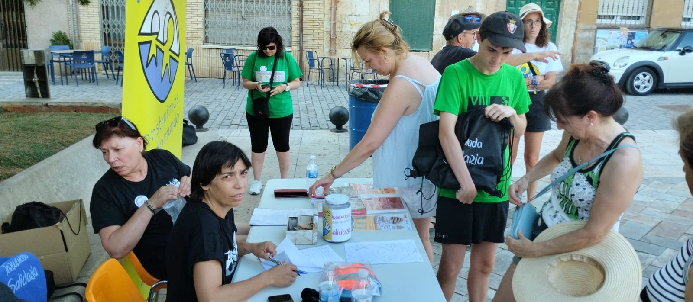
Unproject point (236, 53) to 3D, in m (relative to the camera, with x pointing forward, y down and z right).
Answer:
(14.62, -2.83, -3.19)

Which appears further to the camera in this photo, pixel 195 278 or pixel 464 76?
pixel 464 76

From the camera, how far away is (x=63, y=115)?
626 centimetres

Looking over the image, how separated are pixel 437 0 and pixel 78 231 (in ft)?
44.7

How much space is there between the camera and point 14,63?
14.1 metres

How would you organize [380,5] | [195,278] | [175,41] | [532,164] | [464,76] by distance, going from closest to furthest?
1. [195,278]
2. [464,76]
3. [175,41]
4. [532,164]
5. [380,5]

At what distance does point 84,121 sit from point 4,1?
415 inches

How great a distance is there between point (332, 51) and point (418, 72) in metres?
12.7

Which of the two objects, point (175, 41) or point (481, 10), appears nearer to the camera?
point (175, 41)

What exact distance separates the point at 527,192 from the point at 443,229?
7.29 feet

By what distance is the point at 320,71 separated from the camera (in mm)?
14523

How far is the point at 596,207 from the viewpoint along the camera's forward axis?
1965 mm

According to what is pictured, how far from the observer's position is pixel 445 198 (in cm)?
259

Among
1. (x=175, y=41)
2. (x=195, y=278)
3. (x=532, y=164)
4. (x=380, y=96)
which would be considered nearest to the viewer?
(x=195, y=278)

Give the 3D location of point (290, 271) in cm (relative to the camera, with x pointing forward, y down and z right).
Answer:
(197, 47, -22)

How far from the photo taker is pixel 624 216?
4.68m

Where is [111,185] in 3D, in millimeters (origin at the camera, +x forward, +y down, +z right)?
(2484, 169, -1153)

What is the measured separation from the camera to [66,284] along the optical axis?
2.92 m

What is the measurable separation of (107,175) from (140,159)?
7.0 inches

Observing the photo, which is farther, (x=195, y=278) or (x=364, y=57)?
(x=364, y=57)

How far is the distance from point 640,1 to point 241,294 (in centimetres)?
1767

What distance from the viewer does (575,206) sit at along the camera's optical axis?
2.16m

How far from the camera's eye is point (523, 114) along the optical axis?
106 inches
